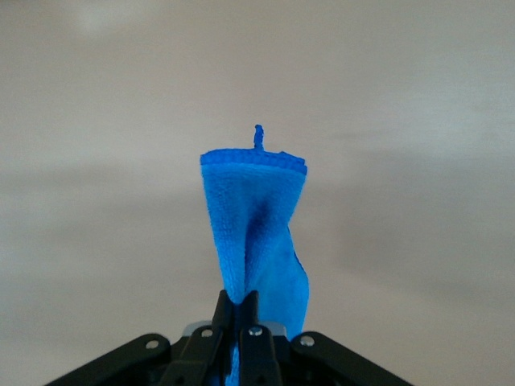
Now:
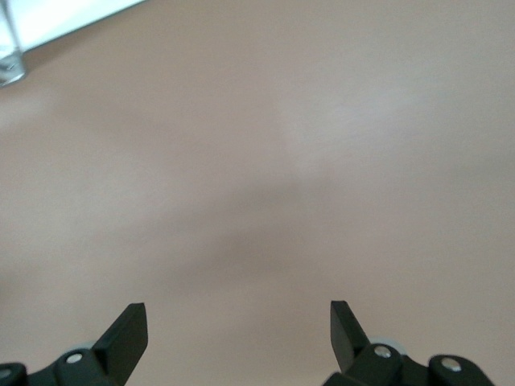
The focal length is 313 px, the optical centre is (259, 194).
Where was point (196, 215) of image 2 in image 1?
[321, 188]
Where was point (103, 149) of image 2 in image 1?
[212, 74]
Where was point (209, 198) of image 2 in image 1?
[347, 167]
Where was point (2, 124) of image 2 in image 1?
[97, 25]
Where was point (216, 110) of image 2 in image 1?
[391, 38]
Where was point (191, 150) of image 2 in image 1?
[336, 93]
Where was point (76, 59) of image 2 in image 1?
out of view
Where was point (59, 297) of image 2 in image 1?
[118, 252]
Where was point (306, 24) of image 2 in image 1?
out of view
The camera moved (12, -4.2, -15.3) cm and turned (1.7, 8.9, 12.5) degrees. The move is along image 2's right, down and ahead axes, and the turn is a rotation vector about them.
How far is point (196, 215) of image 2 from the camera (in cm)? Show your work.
Match in image 1: (321, 188)
Lens distortion: small
Corrected for the turn = (321, 188) rotated by (-1.7, -8.9, -12.5) degrees = (270, 189)
Parallax in x = 270 - 196 = 74 px
Pixels from centre = 270 - 259 = 11 px
Depth = (focal length × move right - pixels from centre × move ahead) / parallax = (313 × 12 - 11 × (-15.3)) / 74 = (3756 - (-168.3)) / 74 = 3924.3 / 74 = 53.0 cm
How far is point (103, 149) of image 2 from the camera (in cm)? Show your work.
Match in image 1: (212, 74)
Lens distortion: small
Corrected for the turn = (212, 74) rotated by (-1.7, -8.9, -12.5) degrees = (137, 98)
Parallax in y = 98 - 149 = -51 px
Pixels from centre = 98 - 194 = -96 px
Depth = (focal length × move down - pixels from centre × move ahead) / parallax = (313 × (-4.2) - (-96) × (-15.3)) / (-51) = (-1314.6 - 1468.8) / (-51) = -2783.4 / (-51) = 54.6 cm
